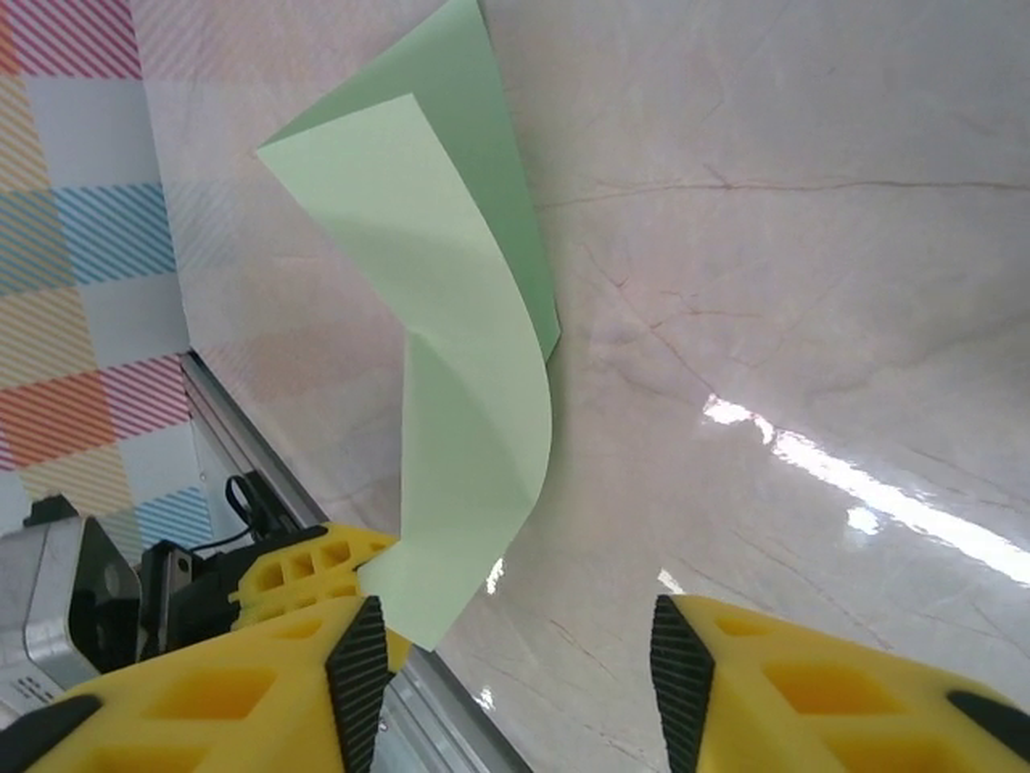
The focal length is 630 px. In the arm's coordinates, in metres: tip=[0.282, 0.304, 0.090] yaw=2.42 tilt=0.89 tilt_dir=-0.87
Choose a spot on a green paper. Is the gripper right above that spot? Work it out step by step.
Green paper: at (444, 65)
Where the gripper would land: (794, 464)
Offset right in the image ≈ -0.101 m
Offset up in the image ≈ 0.089 m
Image right, in the arm's axes = (cos(yaw), sin(yaw)) = (cos(2.42), sin(2.42)) = (-0.751, 0.661)
Image up, in the arm's axes = (-sin(yaw), cos(yaw)) = (-0.661, -0.751)
Move = offset right · image right + offset up · image up = -0.101 · (-0.751, 0.661) + 0.089 · (-0.661, -0.751) = (0.017, -0.134) m
New position = tip + move = (0.282, 0.304) + (0.017, -0.134) = (0.299, 0.170) m
Distance to move = √(0.017² + (-0.134)²) = 0.135 m
Lined up (within 0.02 m)? 0.135 ≥ 0.02, so no
